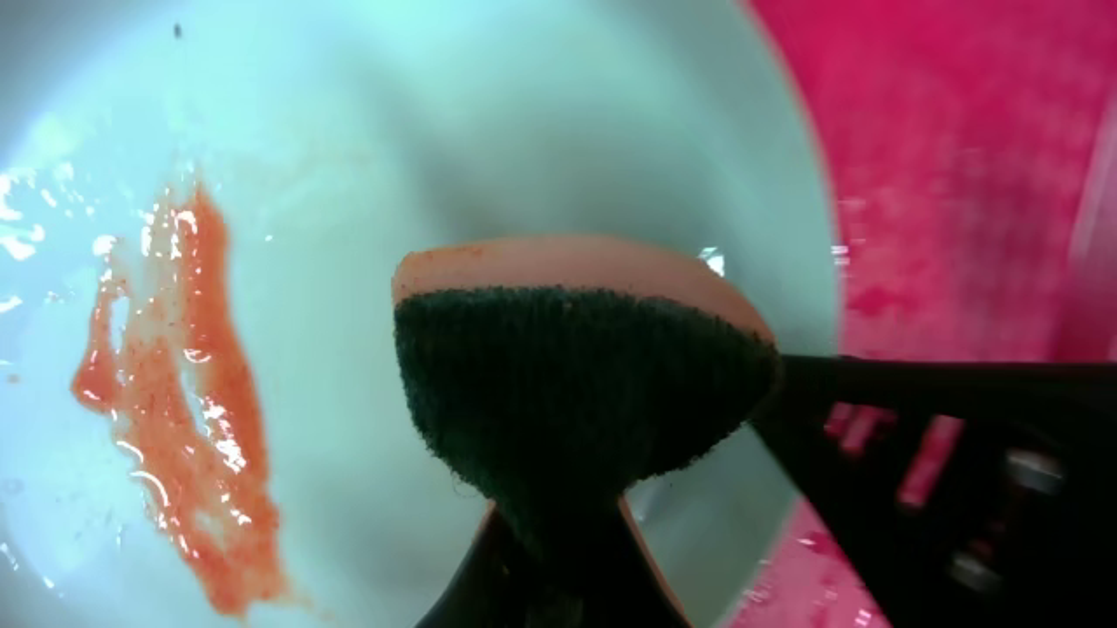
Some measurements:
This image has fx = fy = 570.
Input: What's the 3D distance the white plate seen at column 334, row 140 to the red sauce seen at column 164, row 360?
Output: About 0.05 metres
